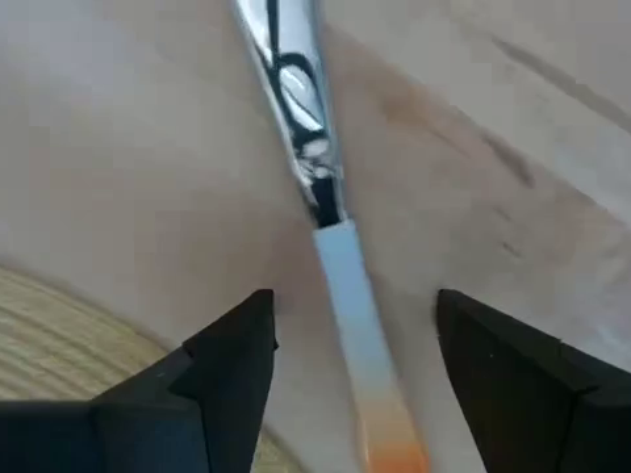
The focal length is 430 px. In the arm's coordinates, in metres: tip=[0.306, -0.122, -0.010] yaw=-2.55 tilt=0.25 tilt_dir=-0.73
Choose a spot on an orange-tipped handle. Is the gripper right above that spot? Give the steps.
Orange-tipped handle: at (343, 302)
Spot straight below the gripper: (363, 311)
Error right in the picture: about -0.005 m
Error up in the picture: about 0.002 m
Picture right, in the arm's axes = (cos(yaw), sin(yaw)) = (cos(-2.55), sin(-2.55)) = (-0.830, -0.558)
Picture up, in the arm's axes = (-sin(yaw), cos(yaw)) = (0.558, -0.830)
Move = error right * picture right + error up * picture up = -0.005 * (-0.830, -0.558) + 0.002 * (0.558, -0.830) = (0.005, 0.001) m
New position = tip + move = (0.306, -0.122) + (0.005, 0.001) = (0.311, -0.121) m
Distance to move = sqrt(0.005^2 + 0.001^2) = 0.005 m
Lined up (within 0.02 m)? 0.005 < 0.02, so yes
